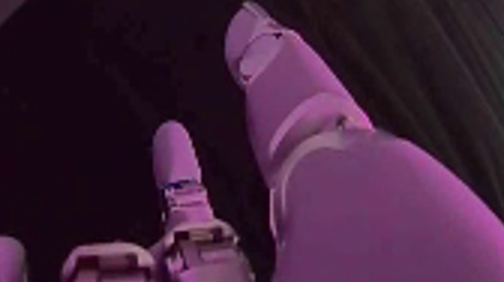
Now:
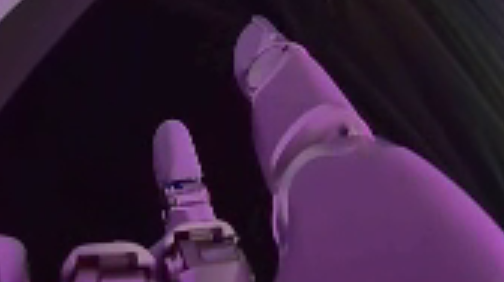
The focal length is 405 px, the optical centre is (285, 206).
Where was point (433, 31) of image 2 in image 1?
[440, 25]
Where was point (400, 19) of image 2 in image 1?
[409, 7]
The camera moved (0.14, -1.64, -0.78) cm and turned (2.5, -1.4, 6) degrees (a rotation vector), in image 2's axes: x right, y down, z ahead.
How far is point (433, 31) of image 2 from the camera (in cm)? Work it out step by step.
Same point in image 1: (440, 25)
Lens distortion: too large to triangulate
Depth ≈ 154.9 cm
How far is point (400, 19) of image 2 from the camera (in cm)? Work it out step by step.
Same point in image 1: (409, 7)
Lens distortion: too large to triangulate
Depth ≈ 140.8 cm
